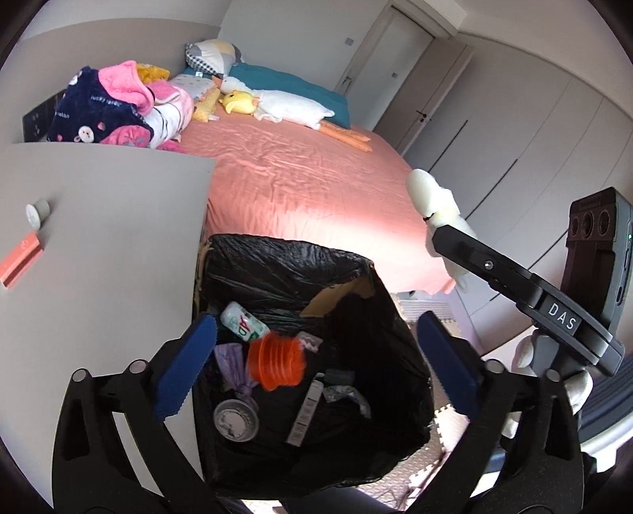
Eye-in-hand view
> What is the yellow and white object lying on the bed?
A plush duck-like toy
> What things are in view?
A bed with pillows and a plush toy, a pile of clothes, a pale table, a lined bin with rubbish, wardrobe doors and a gripper are in view.
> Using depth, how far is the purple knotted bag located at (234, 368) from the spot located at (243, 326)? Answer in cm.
Approximately 8.7 cm
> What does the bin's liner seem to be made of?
The liner seems to be made of thin plastic.
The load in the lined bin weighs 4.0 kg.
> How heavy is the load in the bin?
4.0 kg
